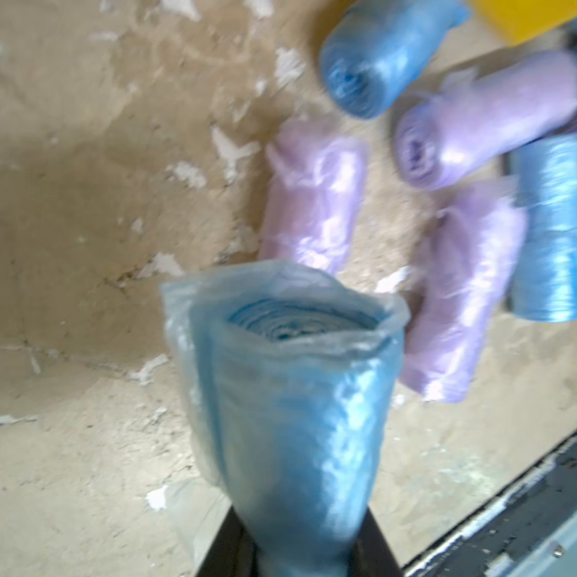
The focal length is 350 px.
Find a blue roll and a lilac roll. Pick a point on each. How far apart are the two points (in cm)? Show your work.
Blue roll: at (385, 39), depth ~ 13.1 cm
Lilac roll: at (317, 159), depth ~ 12.8 cm
Gap in the image plane ~ 5.1 cm
Depth gap = 13.1 - 12.8 = 0.3 cm
Distance = sqrt(gap in the image plane**2 + depth gap**2) = sqrt(5.1**2 + 0.3**2) = 5.1 cm
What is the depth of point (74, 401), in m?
0.14
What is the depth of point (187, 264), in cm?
14.9
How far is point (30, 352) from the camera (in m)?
0.13
